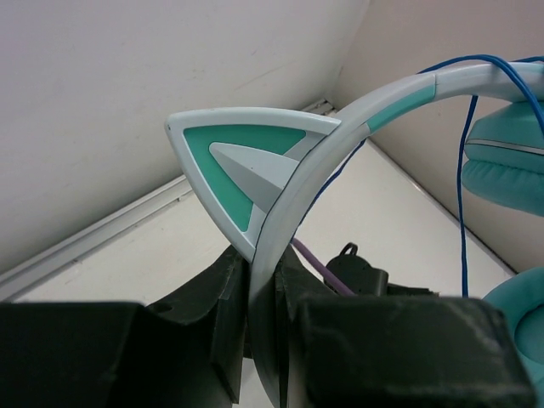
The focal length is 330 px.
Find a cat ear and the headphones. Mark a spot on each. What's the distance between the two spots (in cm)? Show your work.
Cat ear: at (239, 155), depth ≈ 10.4 cm
Headphones: at (257, 165), depth ≈ 10.5 cm
Offset across the image ≈ 0.7 cm
Depth offset = 10.5 − 10.4 = 0.1 cm
Total distance = √(offset across the image² + depth offset²) = √(0.7² + 0.1²) = 0.7 cm
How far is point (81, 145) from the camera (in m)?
0.48
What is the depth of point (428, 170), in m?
0.86
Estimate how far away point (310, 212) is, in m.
0.71
